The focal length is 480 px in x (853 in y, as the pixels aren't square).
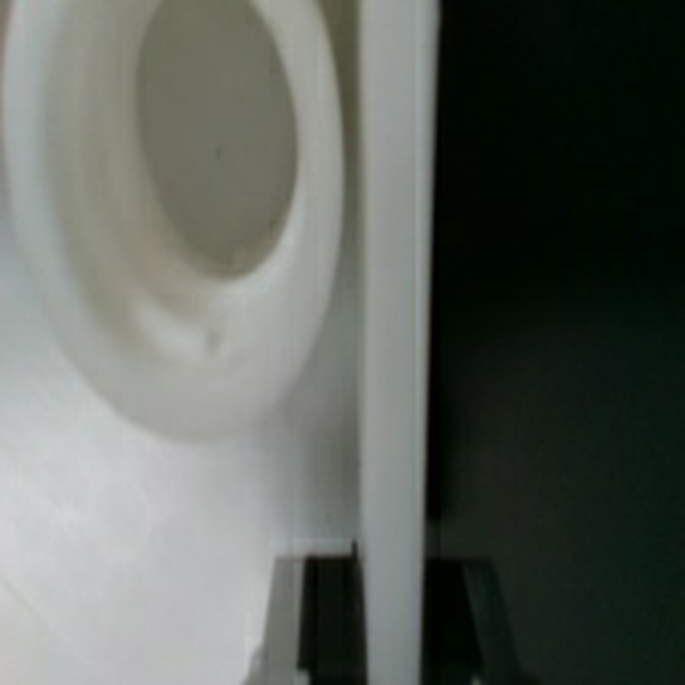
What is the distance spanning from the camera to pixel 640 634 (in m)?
0.101

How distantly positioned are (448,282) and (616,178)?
0.032 metres

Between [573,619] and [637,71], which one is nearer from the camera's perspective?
[637,71]

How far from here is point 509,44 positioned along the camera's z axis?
0.245 ft

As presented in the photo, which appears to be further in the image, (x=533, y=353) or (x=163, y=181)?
(x=533, y=353)

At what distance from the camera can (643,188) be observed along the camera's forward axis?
0.262 ft

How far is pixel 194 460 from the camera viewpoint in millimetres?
75

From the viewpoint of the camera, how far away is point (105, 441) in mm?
74

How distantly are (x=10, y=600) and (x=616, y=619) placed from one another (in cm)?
11.3

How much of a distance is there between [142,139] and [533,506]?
0.251 ft

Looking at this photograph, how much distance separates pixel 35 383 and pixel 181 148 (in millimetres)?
31

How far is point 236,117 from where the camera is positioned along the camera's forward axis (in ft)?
0.209

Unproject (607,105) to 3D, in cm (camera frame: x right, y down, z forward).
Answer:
(4.1, -2.1, 7.7)

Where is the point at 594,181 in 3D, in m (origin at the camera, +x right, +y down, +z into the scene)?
(0.040, -0.014, 0.079)

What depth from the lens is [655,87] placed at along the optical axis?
0.076 metres

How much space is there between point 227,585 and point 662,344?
79mm

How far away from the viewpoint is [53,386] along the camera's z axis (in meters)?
0.072

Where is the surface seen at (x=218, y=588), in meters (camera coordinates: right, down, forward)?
(-0.021, 0.024, 0.080)

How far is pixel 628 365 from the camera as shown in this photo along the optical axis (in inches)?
3.42

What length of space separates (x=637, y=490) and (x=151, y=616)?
90mm
